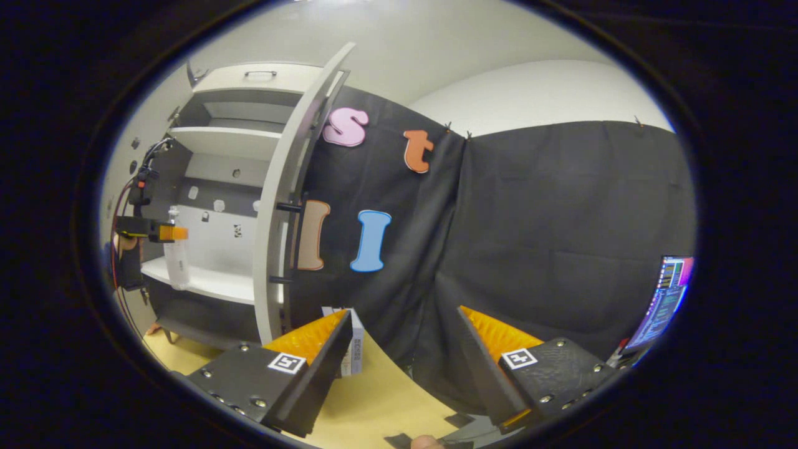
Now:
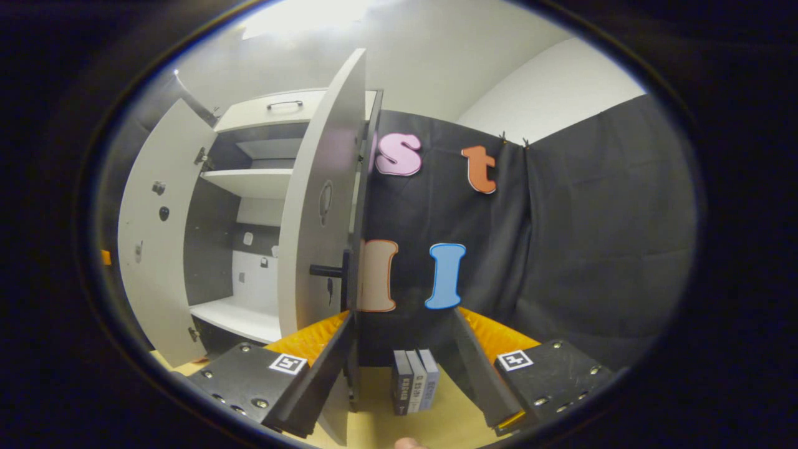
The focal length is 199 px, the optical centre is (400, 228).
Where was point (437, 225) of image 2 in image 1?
[368, 193]
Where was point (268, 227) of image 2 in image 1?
[212, 181]
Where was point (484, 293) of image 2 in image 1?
[405, 262]
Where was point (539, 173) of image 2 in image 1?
[473, 163]
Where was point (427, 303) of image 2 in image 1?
[352, 265]
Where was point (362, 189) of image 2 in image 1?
[308, 154]
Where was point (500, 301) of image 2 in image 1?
[420, 272]
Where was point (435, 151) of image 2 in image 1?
[380, 128]
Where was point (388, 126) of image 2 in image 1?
[343, 101]
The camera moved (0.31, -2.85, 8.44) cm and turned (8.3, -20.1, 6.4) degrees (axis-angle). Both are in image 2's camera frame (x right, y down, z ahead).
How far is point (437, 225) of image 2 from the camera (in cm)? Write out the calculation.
Match in image 1: (368, 193)
Lens distortion: small
Corrected for the turn = (368, 193) rotated by (-8.3, 20.1, -6.4) degrees = (436, 222)
Shift in y = 222 − 225 = -3 px, too small to triangulate
Estimated depth ≈ 80.2 cm
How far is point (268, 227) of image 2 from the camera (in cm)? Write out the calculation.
Match in image 1: (212, 181)
Lens distortion: too large to triangulate
Estimated depth ≈ 60.4 cm
